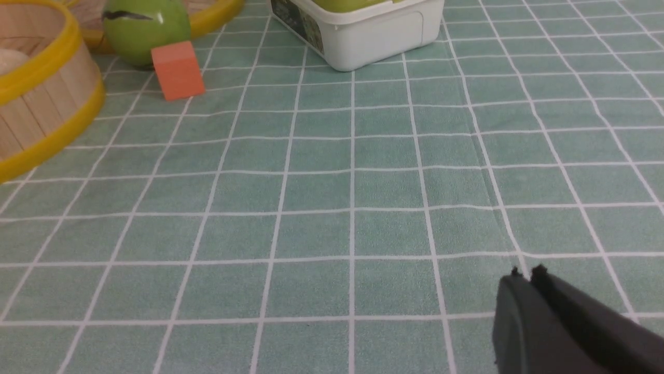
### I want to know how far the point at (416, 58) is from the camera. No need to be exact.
Approximately 45 cm.

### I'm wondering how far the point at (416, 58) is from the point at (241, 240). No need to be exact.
Approximately 26 cm.

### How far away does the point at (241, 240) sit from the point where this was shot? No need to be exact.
Approximately 29 cm.

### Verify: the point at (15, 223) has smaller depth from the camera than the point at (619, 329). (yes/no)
No.

